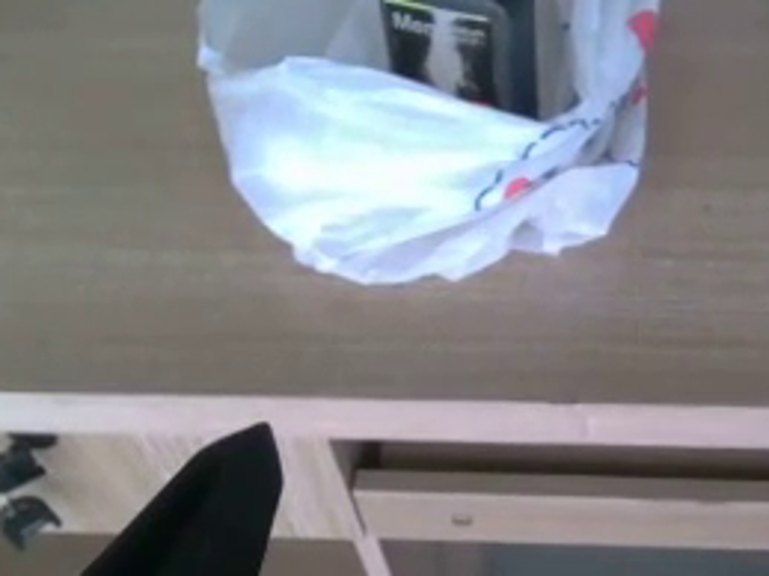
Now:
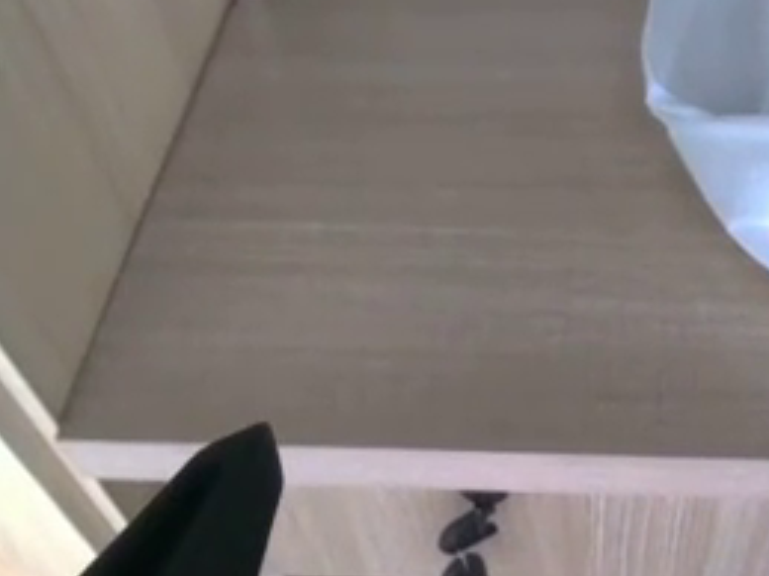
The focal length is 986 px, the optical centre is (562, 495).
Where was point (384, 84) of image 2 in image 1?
[4, 56]
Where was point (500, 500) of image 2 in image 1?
[50, 443]
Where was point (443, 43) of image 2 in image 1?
[74, 17]
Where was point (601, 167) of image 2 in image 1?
[181, 130]
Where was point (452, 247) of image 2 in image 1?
[14, 206]
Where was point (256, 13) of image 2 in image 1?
out of view
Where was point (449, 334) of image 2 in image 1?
out of view
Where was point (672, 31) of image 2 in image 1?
out of view
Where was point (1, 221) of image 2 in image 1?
out of view
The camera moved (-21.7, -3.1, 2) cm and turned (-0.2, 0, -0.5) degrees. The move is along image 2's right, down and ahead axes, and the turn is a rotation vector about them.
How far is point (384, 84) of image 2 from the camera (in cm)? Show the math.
Same point in image 1: (4, 56)
Lens distortion: too large to triangulate
Depth ≈ 52.7 cm
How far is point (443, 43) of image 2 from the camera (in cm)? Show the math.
Same point in image 1: (74, 17)
Lens distortion: too large to triangulate
Depth ≈ 54.8 cm
